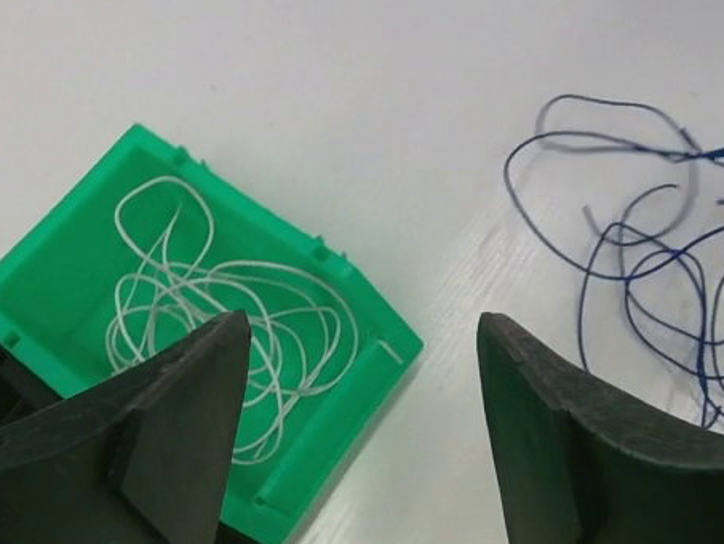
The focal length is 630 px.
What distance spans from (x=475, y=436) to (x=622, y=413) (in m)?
0.25

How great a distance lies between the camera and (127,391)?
0.10m

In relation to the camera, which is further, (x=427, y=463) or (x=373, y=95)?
(x=373, y=95)

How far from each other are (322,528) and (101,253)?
0.595ft

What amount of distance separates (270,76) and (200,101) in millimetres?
49

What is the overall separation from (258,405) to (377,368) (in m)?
0.07

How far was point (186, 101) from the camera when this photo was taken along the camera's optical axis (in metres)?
0.41

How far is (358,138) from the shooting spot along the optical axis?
1.277 ft

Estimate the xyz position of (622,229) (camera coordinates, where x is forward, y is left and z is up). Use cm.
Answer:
(35.4, -15.0, 2.4)

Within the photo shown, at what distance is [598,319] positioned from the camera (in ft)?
1.11

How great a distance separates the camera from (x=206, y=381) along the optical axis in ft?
0.38

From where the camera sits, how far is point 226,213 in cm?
30.9

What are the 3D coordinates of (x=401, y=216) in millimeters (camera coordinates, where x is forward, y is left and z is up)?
(369, -24, 33)

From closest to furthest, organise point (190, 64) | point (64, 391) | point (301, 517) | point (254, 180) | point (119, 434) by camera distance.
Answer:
point (119, 434), point (64, 391), point (301, 517), point (254, 180), point (190, 64)

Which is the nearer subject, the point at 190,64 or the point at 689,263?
the point at 689,263

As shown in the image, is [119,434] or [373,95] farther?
[373,95]

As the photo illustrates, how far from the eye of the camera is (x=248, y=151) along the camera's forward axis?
0.39m

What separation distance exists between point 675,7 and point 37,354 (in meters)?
0.43

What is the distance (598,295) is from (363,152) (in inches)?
6.39

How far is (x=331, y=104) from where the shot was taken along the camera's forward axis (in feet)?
1.31

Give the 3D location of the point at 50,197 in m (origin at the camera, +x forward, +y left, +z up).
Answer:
(0.395, 0.195, 0.047)

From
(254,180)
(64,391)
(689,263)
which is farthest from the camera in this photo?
(254,180)

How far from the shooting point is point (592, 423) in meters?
0.08
